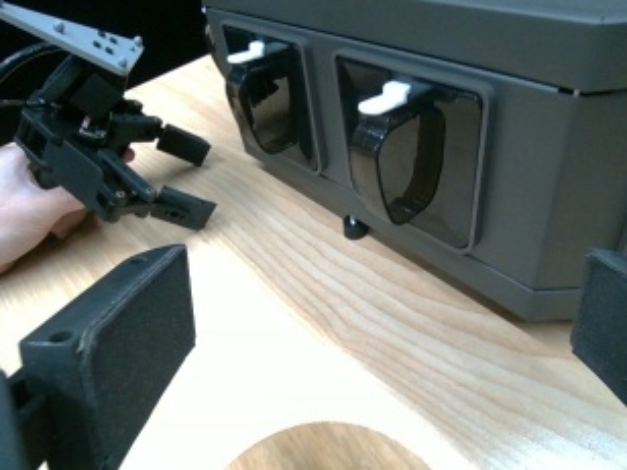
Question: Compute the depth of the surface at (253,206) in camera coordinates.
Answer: Estimated at 0.340 m.

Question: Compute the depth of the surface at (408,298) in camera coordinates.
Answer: Estimated at 0.249 m.

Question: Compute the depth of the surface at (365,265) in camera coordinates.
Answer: Estimated at 0.273 m.

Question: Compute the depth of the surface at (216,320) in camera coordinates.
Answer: Estimated at 0.265 m.

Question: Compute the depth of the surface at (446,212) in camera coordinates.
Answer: Estimated at 0.199 m.

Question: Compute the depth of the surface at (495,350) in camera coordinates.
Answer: Estimated at 0.214 m.

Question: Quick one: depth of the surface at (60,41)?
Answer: 0.254 m from the camera.

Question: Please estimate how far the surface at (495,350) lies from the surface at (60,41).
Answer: roughly 0.287 m

